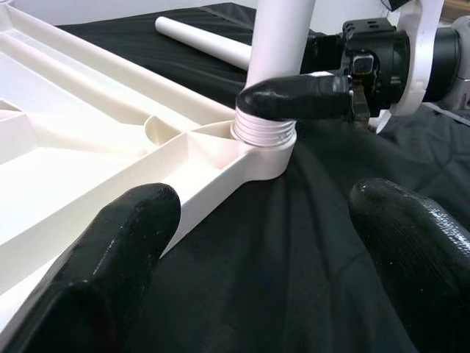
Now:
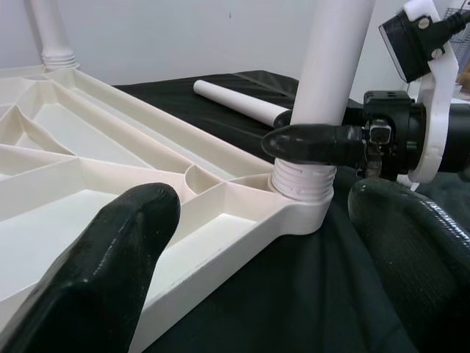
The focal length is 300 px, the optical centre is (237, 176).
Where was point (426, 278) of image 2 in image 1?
on the gripper
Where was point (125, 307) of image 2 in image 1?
on the gripper
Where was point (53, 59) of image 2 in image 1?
out of view
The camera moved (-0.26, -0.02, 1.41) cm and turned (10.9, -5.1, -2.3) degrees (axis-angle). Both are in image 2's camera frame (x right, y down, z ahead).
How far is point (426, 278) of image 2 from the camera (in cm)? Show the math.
Match in image 1: it moves with the camera, so can't triangulate
Depth ~ 6.5 cm
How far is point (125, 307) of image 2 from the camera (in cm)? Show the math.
Match in image 1: it moves with the camera, so can't triangulate
Depth ~ 6.5 cm
